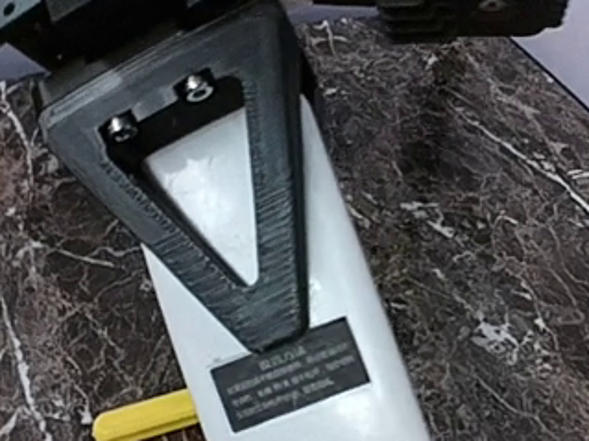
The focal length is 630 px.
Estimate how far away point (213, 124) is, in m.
0.150
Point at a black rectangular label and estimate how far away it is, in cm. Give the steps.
Pixel: (270, 384)
Endpoints: (222, 402), (357, 348)
Size in pixels = √((357 - 222)² + (402 - 348)²) = 145 px
Physical size ≈ 3.6 cm
Distance = focal length × physical size / size in pixels = 630 × 3.6 / 145 = 15.6 cm
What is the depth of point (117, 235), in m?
0.391
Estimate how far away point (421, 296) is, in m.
0.395
